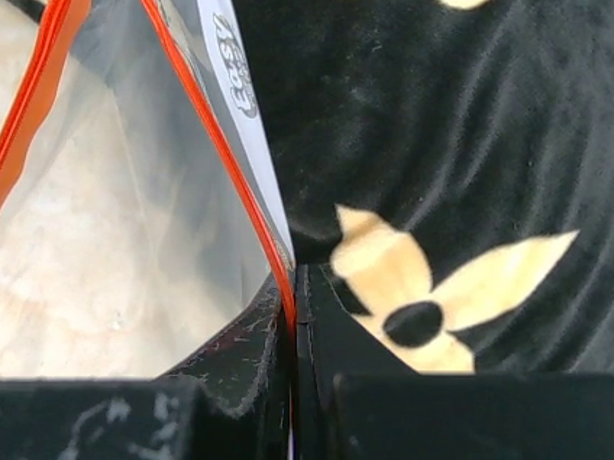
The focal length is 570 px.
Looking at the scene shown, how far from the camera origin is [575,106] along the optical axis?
0.27 m

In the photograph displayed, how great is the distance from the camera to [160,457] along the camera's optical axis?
0.03 meters

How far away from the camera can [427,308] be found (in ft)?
0.97

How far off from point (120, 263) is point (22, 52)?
0.481ft

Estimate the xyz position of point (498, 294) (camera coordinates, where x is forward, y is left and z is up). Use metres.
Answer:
(0.295, -0.099, -0.033)

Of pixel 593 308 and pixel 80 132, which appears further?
pixel 80 132

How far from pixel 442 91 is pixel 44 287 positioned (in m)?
0.26

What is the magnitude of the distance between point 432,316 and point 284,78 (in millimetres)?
143

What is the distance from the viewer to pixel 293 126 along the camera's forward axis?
0.869 feet

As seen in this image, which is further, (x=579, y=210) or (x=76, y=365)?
(x=76, y=365)

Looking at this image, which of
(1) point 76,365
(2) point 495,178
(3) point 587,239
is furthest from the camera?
(1) point 76,365

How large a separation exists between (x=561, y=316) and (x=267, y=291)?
237 mm

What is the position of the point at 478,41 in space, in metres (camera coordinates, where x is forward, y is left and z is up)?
(0.247, -0.077, 0.084)

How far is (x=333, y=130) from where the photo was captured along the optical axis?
10.22 inches

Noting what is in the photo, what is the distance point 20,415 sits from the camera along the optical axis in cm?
3.3

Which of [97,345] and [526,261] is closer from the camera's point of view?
[526,261]

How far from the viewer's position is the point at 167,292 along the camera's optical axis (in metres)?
0.38

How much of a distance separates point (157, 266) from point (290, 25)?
0.20 m

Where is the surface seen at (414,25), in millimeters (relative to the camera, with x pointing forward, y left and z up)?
(241, -47, 89)

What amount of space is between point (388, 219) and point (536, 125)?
0.273 ft

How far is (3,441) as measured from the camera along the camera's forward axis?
32 millimetres

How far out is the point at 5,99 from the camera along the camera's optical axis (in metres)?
0.34

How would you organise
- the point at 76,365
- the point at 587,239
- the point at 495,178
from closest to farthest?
the point at 495,178 → the point at 587,239 → the point at 76,365
